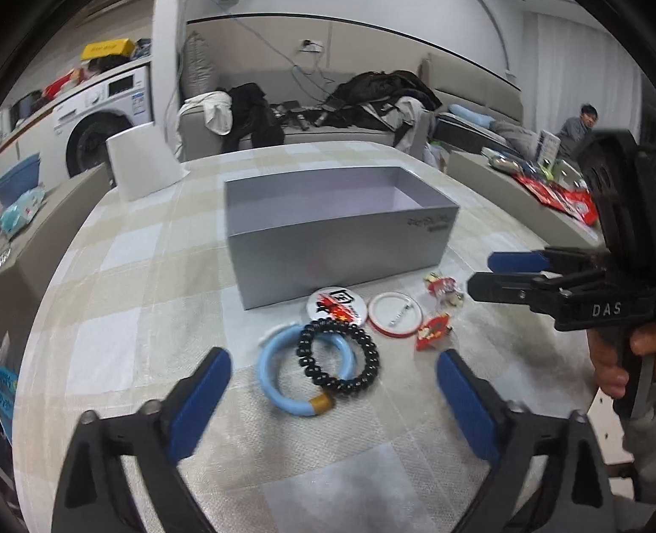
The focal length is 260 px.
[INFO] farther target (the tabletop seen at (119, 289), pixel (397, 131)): Pixel (397, 131)
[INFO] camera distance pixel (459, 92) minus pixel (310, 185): 1.581 m
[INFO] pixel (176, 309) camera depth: 0.178 m
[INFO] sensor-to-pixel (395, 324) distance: 0.176 m
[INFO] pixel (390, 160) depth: 0.504 m
